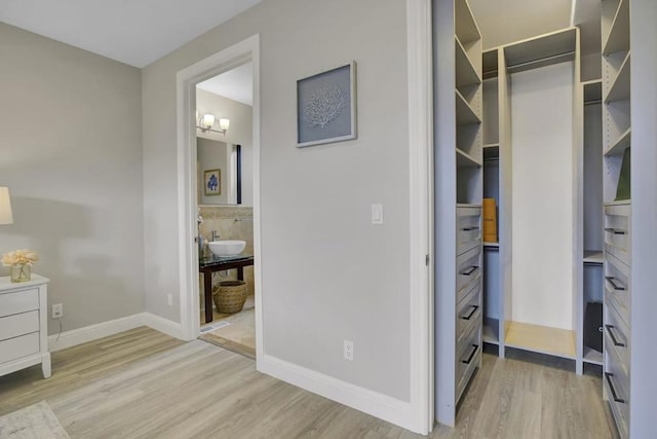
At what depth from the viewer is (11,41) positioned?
243 cm

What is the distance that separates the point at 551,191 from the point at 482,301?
105cm

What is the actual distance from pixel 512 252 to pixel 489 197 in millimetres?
524

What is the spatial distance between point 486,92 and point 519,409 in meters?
2.41

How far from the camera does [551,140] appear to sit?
2.66 meters

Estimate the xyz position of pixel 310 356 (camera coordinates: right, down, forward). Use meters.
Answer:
(-0.11, 0.84, 2.03)

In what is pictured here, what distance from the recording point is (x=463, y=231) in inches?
75.2

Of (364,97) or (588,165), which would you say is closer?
(364,97)

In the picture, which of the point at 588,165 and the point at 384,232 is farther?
the point at 588,165

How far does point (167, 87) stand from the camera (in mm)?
2926

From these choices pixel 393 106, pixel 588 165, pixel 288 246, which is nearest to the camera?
pixel 393 106

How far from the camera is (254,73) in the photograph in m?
2.27

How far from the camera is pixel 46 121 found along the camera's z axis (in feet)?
8.52

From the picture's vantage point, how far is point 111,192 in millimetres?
2984

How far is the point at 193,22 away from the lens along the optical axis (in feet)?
7.95

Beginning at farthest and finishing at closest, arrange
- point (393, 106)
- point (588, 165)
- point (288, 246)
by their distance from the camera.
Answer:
point (588, 165), point (288, 246), point (393, 106)

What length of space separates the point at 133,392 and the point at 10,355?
812 millimetres

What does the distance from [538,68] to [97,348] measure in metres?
4.26

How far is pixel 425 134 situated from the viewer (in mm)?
1586

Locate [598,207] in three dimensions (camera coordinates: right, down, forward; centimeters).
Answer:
(207, -9, 252)

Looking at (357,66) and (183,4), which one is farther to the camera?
(183,4)

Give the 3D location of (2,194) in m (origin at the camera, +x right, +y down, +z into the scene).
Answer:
(-2.05, -0.15, 2.07)

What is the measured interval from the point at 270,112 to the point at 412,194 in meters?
1.14
